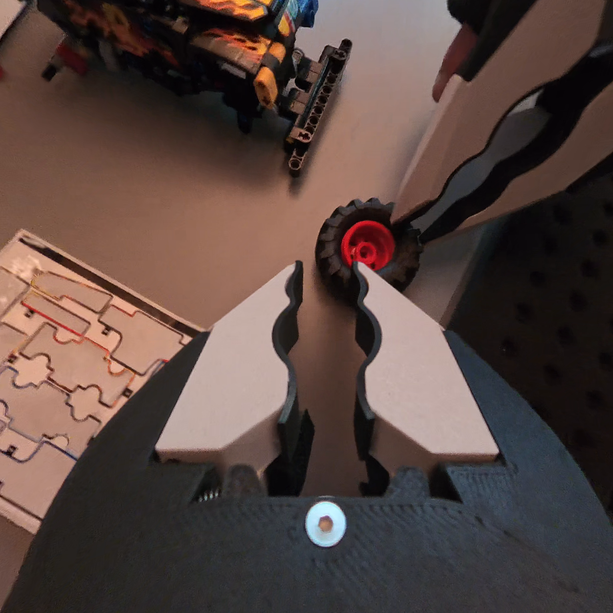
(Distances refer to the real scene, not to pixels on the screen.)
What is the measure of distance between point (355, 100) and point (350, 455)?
21.9 cm

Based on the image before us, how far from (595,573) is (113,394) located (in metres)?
0.176

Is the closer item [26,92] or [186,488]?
[186,488]

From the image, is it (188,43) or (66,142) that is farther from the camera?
(66,142)

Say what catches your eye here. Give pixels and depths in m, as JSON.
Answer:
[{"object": "wheel", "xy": [368, 245], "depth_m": 0.163}, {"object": "partly built truck", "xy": [202, 16], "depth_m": 0.150}]

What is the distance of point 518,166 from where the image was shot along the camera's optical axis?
0.129 meters

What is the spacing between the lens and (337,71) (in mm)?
198

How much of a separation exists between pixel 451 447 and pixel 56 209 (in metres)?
0.223

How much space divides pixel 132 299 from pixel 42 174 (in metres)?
0.092

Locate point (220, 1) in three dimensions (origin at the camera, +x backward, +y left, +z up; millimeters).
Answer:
(-144, 37, 136)

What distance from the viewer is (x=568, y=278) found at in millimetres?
164

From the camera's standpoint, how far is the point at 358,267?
12.7cm

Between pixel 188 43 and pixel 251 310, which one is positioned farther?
pixel 188 43

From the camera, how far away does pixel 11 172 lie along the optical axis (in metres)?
0.192

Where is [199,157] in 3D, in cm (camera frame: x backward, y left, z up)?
(-19.8, 6.3, 9.0)

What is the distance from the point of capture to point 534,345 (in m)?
0.155

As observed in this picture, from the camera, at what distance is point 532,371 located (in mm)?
152

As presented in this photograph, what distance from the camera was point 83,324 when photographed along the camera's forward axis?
0.171m
